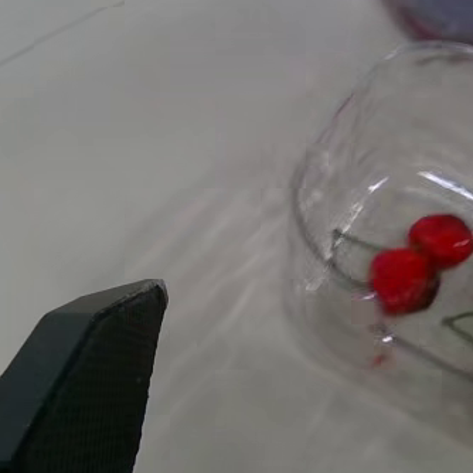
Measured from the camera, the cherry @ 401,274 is 9.8 inches away.
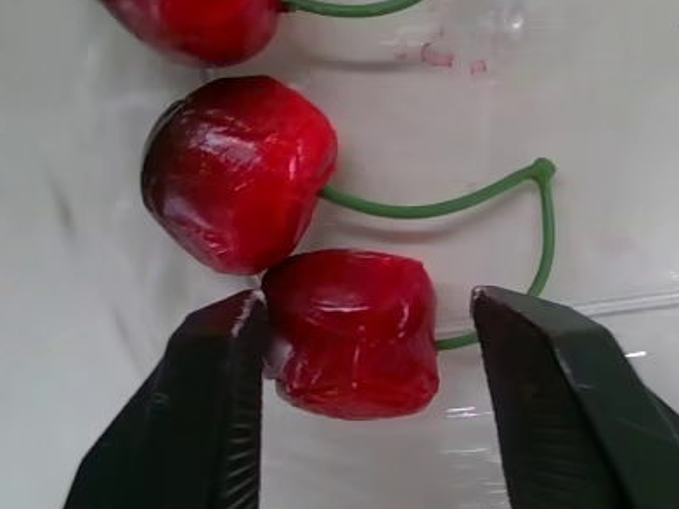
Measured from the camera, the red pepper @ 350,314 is 3.9 inches away.
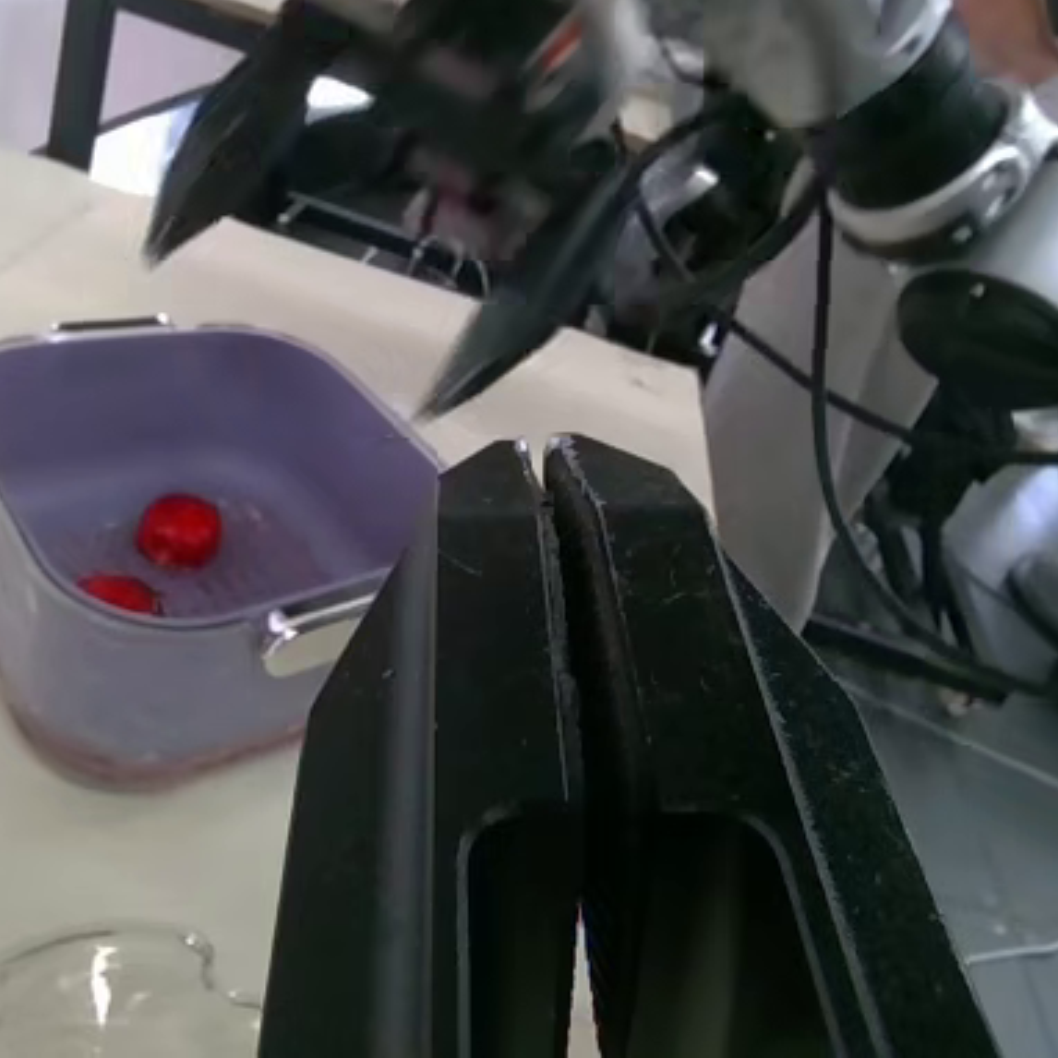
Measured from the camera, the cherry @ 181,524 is 14.9 inches away.
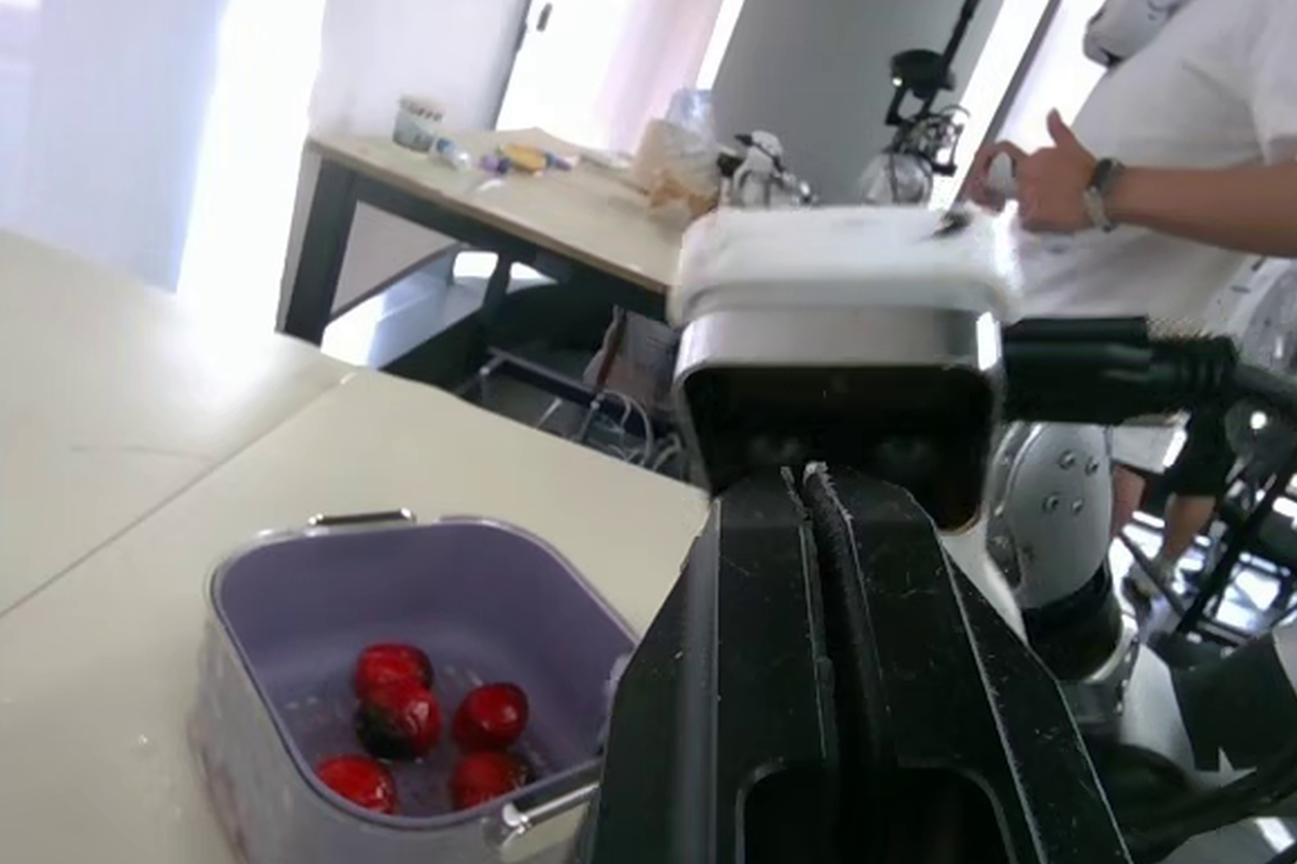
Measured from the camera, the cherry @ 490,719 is 13.9 inches away.
